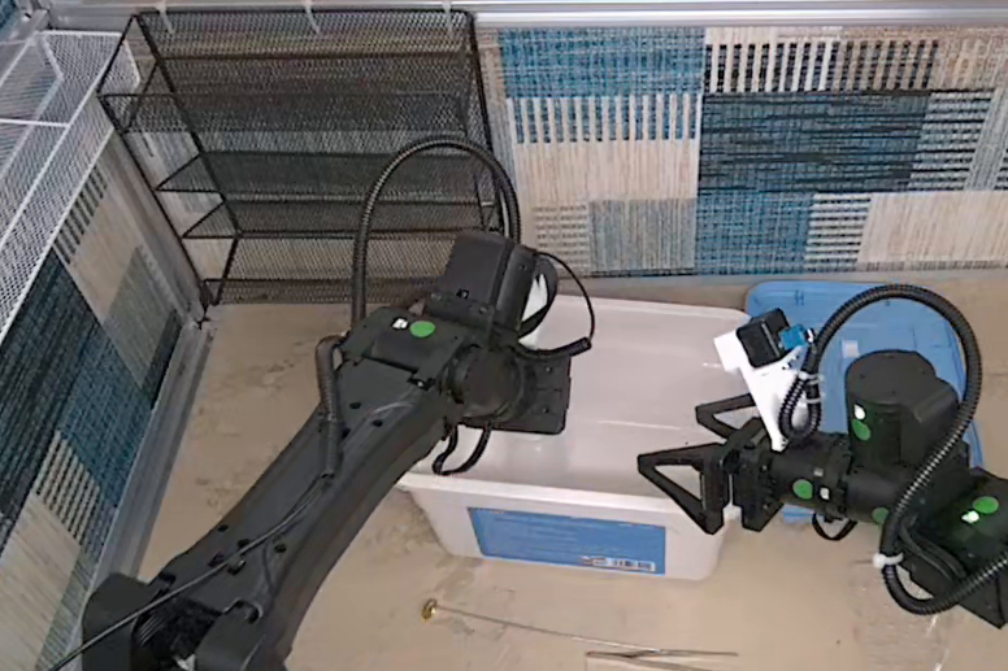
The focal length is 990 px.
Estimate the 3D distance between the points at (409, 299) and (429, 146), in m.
0.120
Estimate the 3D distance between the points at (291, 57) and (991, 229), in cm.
84.9
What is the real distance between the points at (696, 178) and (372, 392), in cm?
69.0
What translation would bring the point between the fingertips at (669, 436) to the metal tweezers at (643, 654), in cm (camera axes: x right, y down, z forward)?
-1.8, 21.2, 14.6
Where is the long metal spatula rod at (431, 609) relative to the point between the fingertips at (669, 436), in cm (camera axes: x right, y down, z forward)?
-22.2, 17.7, 17.4
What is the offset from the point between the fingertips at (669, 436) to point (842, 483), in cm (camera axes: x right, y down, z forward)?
11.6, 2.7, -9.2
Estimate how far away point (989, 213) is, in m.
1.223
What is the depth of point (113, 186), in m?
1.088
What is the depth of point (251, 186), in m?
1.159
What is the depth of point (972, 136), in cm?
114.2
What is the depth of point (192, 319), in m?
1.249
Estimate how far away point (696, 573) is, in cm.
95.8
